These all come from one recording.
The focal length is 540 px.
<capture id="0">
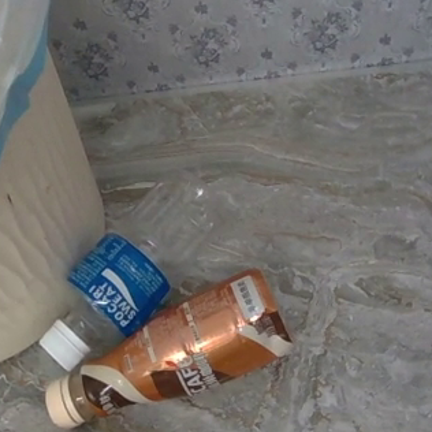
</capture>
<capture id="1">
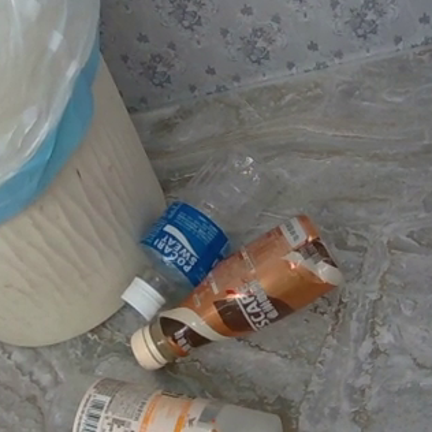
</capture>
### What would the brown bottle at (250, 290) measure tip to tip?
16.3 centimetres

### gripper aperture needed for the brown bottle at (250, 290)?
5.2 centimetres

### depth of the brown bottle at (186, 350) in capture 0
33.0 centimetres

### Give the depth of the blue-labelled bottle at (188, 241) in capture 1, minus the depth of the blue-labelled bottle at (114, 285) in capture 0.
5.5 centimetres

